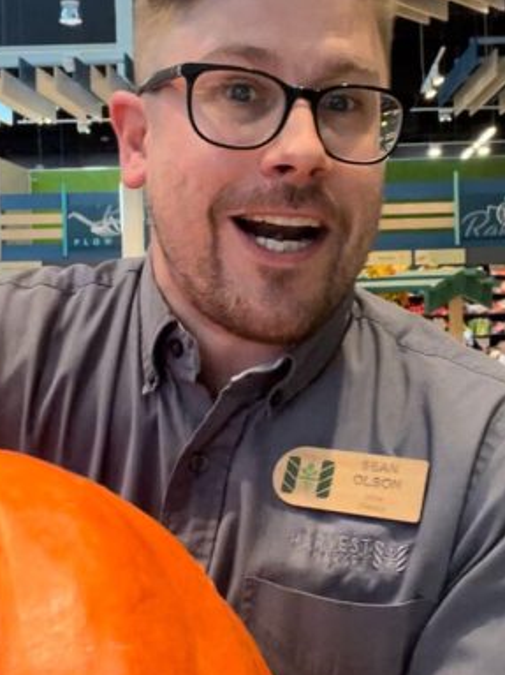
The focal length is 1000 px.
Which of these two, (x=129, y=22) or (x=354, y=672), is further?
(x=129, y=22)

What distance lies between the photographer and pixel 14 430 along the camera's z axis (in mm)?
1117

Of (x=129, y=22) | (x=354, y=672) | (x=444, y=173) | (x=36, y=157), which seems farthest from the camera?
(x=36, y=157)

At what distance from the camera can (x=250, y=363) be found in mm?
1122

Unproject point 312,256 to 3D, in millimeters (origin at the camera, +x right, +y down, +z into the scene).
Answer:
(63, -84, 1050)

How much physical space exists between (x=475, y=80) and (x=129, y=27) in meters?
4.13

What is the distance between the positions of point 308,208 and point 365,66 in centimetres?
17

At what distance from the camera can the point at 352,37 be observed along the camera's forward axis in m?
1.07

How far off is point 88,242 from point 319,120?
42.4 feet

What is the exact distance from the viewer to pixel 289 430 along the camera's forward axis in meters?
1.06

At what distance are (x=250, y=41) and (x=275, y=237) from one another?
0.65ft

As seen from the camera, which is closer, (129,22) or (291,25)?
(291,25)

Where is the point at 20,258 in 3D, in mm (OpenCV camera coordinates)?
(-3242, -1093, 14260)

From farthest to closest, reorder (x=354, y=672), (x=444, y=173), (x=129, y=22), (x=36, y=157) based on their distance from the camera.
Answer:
(x=36, y=157) → (x=444, y=173) → (x=129, y=22) → (x=354, y=672)

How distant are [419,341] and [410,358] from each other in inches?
2.0

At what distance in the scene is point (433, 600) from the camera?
0.95 m

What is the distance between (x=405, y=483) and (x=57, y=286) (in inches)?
20.4

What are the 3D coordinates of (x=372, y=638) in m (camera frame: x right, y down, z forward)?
(0.12, 0.29, 0.95)

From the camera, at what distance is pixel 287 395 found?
3.50 ft

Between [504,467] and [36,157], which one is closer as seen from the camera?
[504,467]

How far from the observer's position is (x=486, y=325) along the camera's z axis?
13951 mm

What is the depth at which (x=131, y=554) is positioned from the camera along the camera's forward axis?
2.19ft

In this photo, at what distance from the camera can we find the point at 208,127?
106 cm
